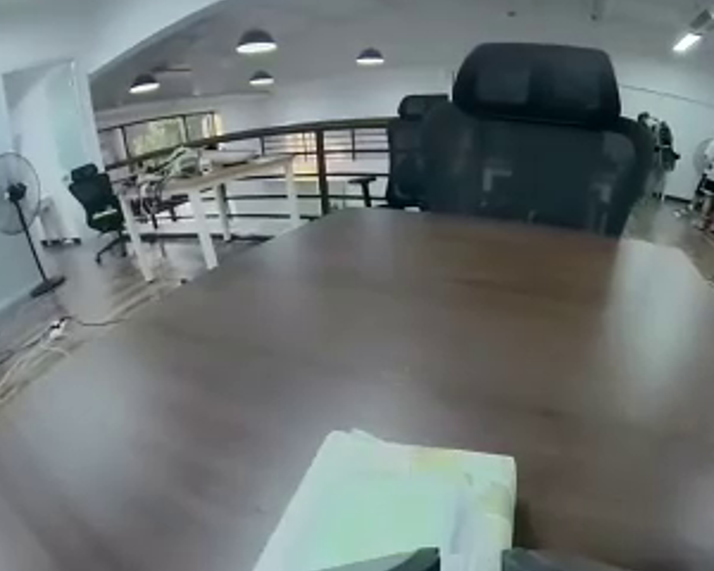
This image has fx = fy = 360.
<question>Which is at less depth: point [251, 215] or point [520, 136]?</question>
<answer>point [520, 136]</answer>
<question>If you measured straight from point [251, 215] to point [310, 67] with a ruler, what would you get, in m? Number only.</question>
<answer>3.18</answer>
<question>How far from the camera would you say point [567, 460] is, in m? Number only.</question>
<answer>0.19</answer>
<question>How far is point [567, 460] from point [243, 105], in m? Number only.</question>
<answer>7.27</answer>
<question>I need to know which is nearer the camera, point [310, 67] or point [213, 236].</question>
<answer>point [213, 236]</answer>
